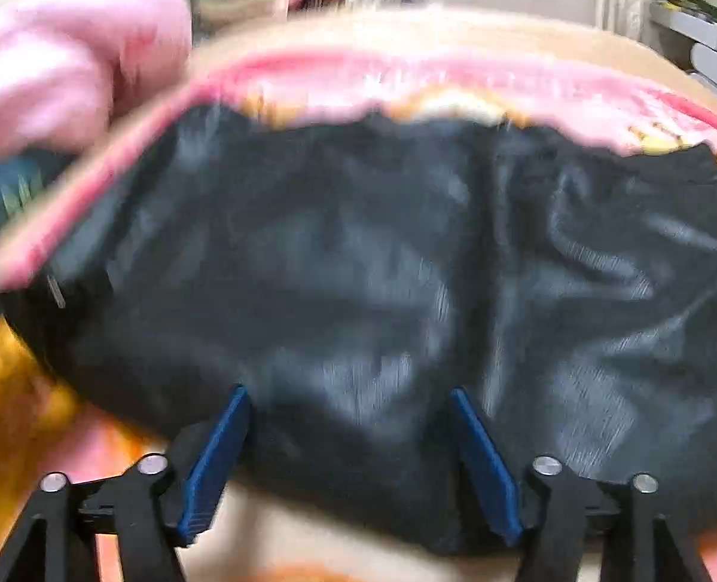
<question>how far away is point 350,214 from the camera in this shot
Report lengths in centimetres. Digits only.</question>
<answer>18.4</answer>
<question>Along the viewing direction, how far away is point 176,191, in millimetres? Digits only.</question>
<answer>226</answer>
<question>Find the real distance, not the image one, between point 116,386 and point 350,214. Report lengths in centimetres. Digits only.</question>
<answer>14.5</answer>
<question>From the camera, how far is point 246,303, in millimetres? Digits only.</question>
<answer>155</answer>
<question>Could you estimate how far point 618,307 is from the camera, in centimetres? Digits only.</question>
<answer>12.4</answer>
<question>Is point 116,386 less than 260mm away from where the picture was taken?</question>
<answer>yep</answer>
